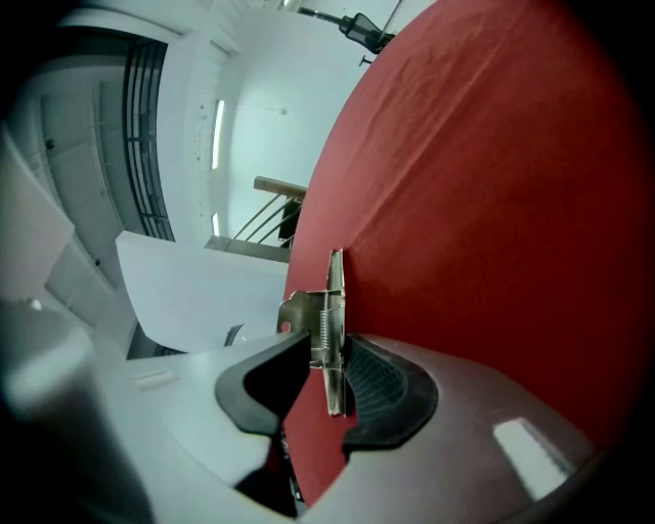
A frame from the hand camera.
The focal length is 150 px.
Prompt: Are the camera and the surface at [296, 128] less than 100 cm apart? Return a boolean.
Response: False

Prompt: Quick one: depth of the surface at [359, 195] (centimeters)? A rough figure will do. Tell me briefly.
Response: Depth: 18 cm.

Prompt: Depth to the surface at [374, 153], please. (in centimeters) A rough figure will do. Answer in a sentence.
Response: I'd estimate 16 cm.

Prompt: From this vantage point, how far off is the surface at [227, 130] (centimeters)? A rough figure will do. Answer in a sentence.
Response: Its depth is about 225 cm.

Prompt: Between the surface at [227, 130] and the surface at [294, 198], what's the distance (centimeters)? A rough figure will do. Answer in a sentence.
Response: That's roughly 223 cm.

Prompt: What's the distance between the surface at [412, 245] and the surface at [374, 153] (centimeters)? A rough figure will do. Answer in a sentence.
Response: That's roughly 13 cm.

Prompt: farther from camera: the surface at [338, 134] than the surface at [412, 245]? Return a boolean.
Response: True

